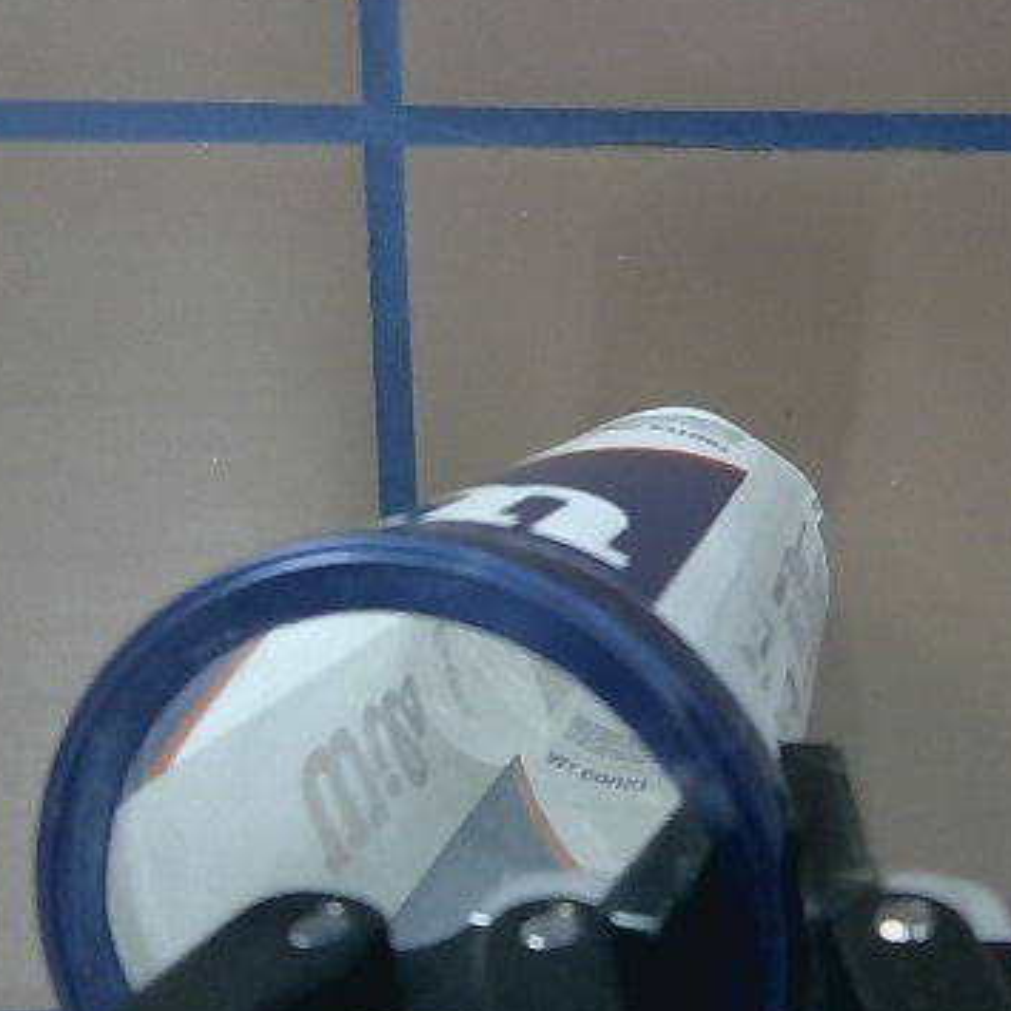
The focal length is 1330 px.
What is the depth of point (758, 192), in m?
0.347
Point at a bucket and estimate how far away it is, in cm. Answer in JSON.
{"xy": [442, 716], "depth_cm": 19.5}
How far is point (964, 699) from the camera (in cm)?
37.2
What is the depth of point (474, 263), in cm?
34.3
